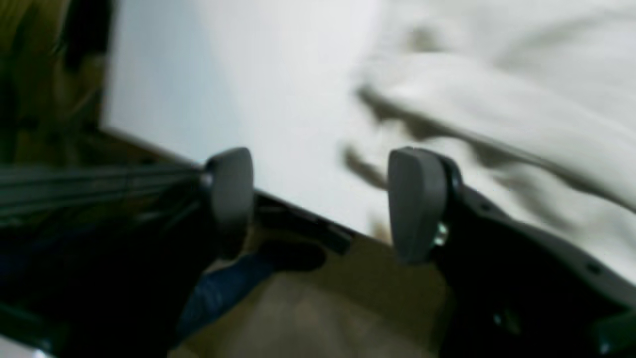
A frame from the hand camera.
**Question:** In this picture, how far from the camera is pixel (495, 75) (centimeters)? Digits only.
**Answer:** 15.3

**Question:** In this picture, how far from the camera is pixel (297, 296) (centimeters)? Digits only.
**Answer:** 100.6

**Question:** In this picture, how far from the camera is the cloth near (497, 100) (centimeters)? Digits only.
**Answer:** 15.3

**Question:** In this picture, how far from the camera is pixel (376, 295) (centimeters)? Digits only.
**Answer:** 90.4

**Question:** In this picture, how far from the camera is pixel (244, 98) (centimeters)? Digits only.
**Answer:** 21.2

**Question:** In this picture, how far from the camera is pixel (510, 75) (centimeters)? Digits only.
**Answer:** 15.0

